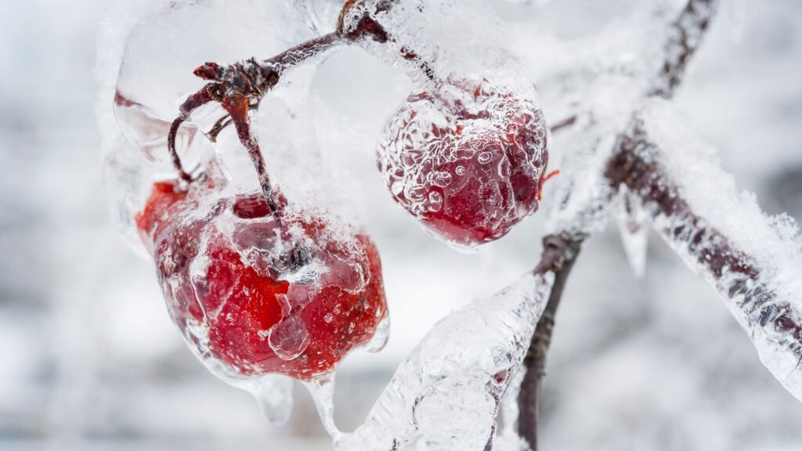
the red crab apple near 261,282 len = 21 millimetres.
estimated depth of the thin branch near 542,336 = 83 millimetres.
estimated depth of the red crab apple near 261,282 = 70 millimetres.
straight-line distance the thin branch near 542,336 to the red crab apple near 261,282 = 28 millimetres.
